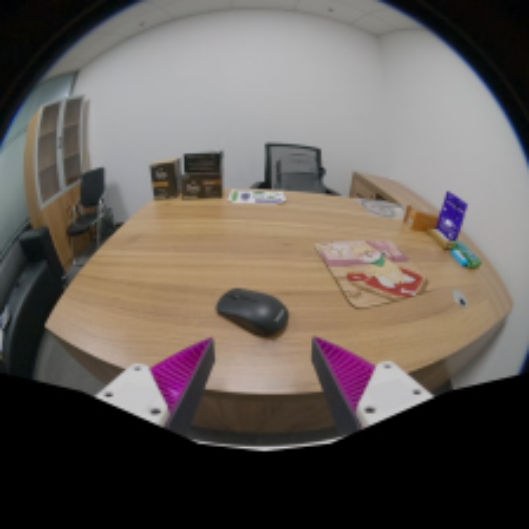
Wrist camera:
Distance of the black mouse at x=258, y=312 from the lens? Answer in m. Tell me briefly.
=> The black mouse at x=258, y=312 is at a depth of 0.279 m.
Across, is the black mouse at x=258, y=312 bigger than 0.03 m? (Y/N)
=> Y
